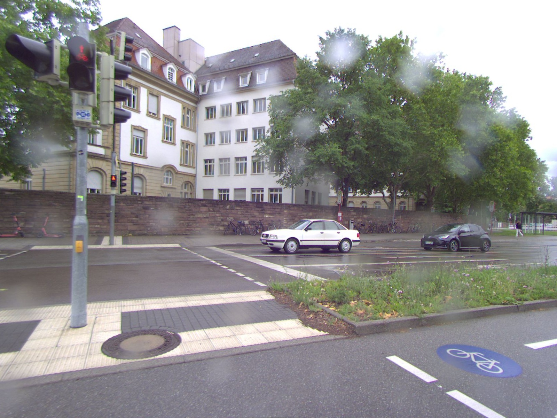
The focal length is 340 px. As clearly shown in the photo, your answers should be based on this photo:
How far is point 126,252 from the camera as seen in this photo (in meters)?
12.2

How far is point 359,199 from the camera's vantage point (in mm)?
75477

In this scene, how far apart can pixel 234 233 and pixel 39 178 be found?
21317 millimetres

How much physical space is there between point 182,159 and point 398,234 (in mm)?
26044

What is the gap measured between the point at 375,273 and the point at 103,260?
24.1ft

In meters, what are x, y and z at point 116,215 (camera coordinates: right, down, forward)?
(-9.18, 0.33, 19.26)

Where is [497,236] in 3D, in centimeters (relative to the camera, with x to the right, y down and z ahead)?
(1952, 237, 3080)

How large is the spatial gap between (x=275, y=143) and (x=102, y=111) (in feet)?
73.5

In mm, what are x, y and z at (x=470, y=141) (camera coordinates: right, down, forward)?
(18222, -6096, 32790)

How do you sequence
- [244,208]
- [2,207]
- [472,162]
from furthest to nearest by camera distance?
[472,162]
[244,208]
[2,207]

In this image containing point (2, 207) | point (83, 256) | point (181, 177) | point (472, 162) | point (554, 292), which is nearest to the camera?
point (83, 256)

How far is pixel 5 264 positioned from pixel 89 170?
24994 millimetres

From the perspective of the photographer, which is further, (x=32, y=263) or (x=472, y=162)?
(x=472, y=162)

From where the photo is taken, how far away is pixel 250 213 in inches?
949

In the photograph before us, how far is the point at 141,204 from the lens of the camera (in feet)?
65.7

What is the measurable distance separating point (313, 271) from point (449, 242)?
27.0 feet

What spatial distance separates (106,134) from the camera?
3201cm

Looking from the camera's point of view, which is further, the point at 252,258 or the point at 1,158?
the point at 1,158

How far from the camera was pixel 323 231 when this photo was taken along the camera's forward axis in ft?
47.2

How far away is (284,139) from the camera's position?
25274 mm

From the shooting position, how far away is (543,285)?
20.0 ft

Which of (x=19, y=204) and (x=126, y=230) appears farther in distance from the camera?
(x=126, y=230)

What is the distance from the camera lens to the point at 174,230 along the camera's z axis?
69.4 feet
